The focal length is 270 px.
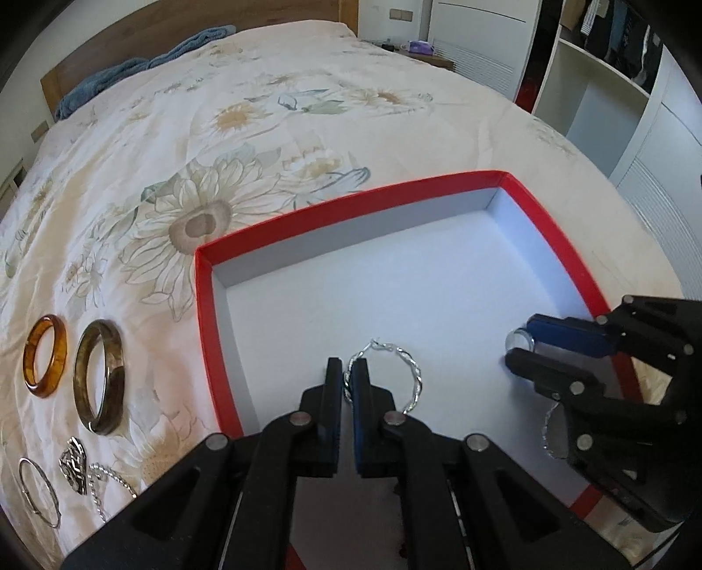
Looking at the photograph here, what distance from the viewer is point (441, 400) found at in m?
0.118

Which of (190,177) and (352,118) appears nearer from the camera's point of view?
(190,177)

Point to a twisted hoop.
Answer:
[408, 377]

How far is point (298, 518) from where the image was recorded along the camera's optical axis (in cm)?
8.9

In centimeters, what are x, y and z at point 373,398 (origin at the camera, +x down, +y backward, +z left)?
(3.7, -9.1, -0.9)

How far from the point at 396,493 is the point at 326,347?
0.257ft

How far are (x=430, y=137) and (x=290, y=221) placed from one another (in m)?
0.192

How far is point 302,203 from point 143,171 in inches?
8.44

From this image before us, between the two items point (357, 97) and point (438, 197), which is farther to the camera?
point (357, 97)

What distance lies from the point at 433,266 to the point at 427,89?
37.4 centimetres

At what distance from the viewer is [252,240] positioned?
0.121 m

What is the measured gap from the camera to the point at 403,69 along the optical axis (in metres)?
0.414

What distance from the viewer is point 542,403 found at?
0.115m

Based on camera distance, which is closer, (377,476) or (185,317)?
(377,476)

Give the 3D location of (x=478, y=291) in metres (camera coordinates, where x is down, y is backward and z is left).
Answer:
(-0.002, -0.147, -0.078)

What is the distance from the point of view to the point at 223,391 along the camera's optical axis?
91 millimetres

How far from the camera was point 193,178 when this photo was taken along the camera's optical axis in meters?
0.191

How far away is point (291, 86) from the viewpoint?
1.053 ft
